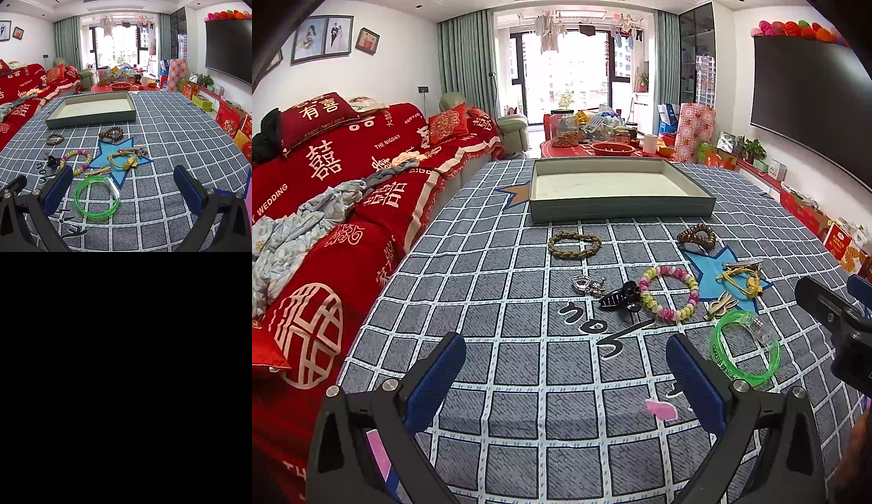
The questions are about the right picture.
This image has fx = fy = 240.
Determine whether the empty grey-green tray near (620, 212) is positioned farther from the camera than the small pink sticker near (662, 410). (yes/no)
yes
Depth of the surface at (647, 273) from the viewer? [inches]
9.0 in
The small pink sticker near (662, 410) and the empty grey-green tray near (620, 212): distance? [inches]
10.2 in
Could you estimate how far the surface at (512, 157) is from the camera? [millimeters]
2596 mm
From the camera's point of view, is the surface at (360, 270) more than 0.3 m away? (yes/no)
yes
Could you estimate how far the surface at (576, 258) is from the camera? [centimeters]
26.6 cm
